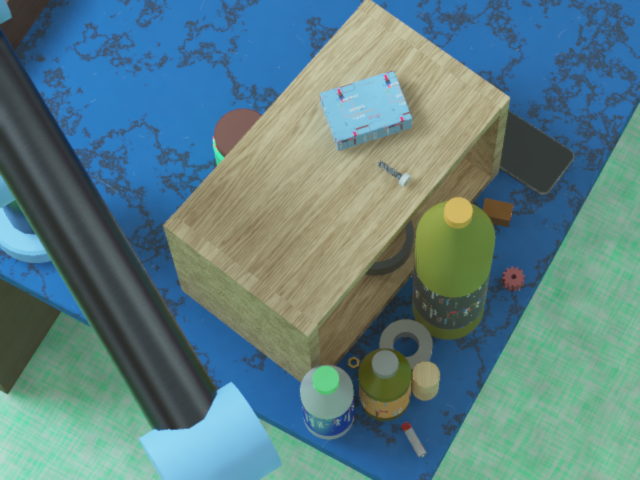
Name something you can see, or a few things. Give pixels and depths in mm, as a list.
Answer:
- bolt (395, 173): 2070 mm

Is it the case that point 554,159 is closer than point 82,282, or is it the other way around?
point 82,282

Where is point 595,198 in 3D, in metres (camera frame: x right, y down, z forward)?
(0.467, -0.070, 3.112)

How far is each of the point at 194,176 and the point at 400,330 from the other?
0.335 metres

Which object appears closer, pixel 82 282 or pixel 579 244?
pixel 82 282

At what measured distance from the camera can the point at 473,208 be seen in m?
2.019

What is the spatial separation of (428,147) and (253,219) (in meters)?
0.216

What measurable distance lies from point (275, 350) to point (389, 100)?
1.088 ft

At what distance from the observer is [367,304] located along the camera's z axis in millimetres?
2238

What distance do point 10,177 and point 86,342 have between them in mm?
1333

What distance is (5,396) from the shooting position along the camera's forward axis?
301.6 centimetres

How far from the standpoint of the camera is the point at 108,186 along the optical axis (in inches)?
91.48

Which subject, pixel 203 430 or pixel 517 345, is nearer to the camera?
pixel 203 430

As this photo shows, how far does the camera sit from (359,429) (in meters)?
2.199

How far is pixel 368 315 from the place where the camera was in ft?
7.326

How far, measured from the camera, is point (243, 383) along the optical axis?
7.298 ft

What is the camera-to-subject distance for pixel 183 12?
2.410 meters

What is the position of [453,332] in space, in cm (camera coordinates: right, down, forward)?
(16.1, 11.1, 221.1)
